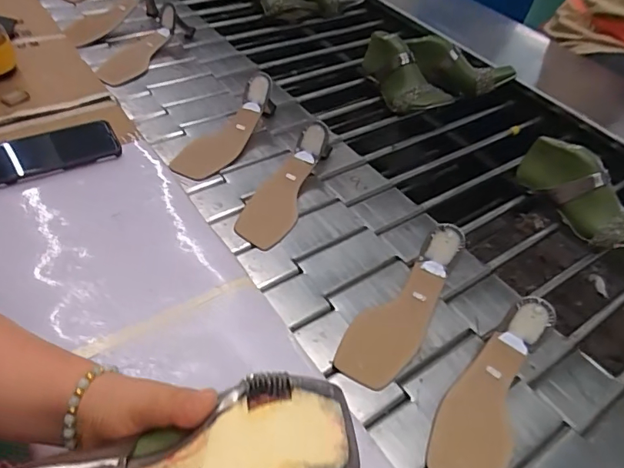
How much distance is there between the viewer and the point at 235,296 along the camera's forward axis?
525 mm

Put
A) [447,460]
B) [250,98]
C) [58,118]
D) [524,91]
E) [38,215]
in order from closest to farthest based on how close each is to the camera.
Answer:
[447,460] < [38,215] < [58,118] < [250,98] < [524,91]

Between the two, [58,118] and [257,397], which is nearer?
[257,397]

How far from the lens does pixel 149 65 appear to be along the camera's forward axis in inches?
34.38

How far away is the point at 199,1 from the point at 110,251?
2.766 ft

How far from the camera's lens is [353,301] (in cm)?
58.9

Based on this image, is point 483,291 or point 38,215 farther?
point 483,291

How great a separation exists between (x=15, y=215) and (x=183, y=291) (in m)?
0.234

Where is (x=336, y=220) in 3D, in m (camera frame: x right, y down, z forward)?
(0.034, -0.019, 0.678)

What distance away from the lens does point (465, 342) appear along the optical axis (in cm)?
58.4

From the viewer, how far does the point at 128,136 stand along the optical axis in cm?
66.1

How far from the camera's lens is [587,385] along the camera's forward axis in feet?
1.871

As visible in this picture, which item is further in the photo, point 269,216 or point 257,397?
point 269,216

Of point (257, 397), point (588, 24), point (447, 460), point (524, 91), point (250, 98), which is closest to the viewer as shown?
point (257, 397)

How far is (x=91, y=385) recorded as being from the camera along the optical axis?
0.319 metres

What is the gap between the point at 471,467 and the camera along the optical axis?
491mm

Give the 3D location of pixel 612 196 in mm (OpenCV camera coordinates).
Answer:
(417, -53, 699)

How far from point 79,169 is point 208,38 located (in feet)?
1.602

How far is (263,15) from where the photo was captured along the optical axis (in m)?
1.035

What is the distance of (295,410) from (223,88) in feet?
2.251

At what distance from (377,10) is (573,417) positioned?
0.937m

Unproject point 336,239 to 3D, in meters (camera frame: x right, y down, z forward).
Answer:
(0.032, 0.007, 0.655)

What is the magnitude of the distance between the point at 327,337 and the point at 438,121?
601 millimetres
